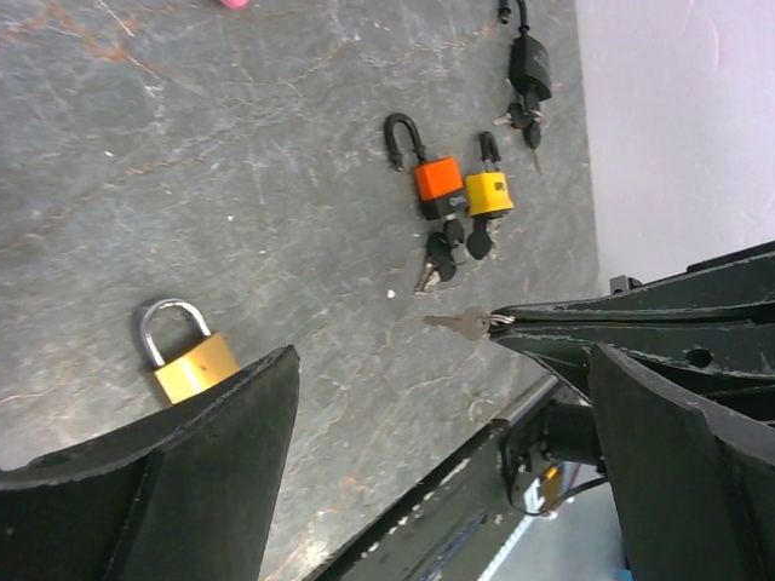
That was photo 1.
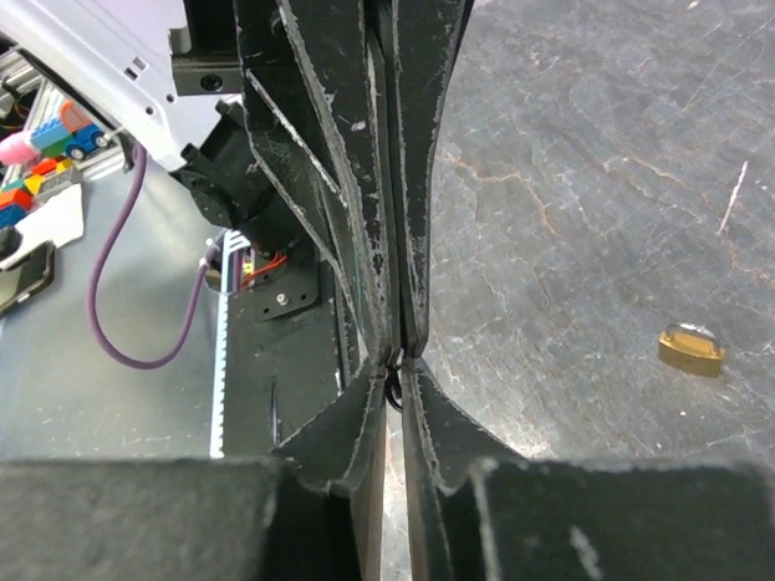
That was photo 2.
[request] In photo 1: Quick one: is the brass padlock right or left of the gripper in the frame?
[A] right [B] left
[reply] [B] left
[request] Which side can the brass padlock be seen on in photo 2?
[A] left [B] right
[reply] [B] right
